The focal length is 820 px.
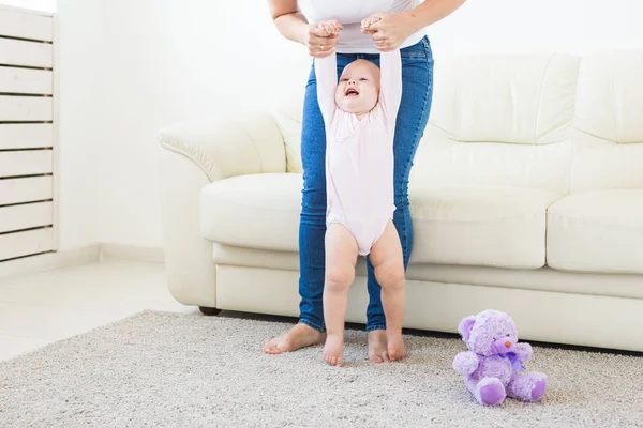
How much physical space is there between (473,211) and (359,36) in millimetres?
506

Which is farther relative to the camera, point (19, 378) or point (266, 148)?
point (266, 148)

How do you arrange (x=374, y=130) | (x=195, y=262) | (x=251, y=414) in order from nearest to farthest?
(x=251, y=414)
(x=374, y=130)
(x=195, y=262)

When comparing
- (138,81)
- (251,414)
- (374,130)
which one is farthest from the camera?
(138,81)

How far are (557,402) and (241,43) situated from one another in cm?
204

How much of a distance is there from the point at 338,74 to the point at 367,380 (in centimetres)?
71

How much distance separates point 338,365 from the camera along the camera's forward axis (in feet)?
6.14

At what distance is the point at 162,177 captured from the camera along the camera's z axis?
2389 millimetres

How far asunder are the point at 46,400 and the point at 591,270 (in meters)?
1.23

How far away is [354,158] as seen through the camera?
185 centimetres

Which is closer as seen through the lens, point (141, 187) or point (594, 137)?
point (594, 137)

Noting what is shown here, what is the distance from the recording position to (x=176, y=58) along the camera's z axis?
3311mm

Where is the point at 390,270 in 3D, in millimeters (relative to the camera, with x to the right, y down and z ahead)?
(158, 129, 1888)

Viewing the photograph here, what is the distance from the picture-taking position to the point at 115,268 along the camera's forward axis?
3.27 metres

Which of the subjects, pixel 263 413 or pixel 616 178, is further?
pixel 616 178

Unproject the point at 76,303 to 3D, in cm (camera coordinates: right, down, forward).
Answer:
(-78, 29, 263)

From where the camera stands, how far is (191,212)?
237cm

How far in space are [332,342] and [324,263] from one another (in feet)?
0.71

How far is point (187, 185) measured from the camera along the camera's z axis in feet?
7.75

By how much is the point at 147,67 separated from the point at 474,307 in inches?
74.3

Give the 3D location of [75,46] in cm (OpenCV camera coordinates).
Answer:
(-98, -67, 329)

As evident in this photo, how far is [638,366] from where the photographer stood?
1.89 m

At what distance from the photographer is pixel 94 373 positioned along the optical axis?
180 centimetres
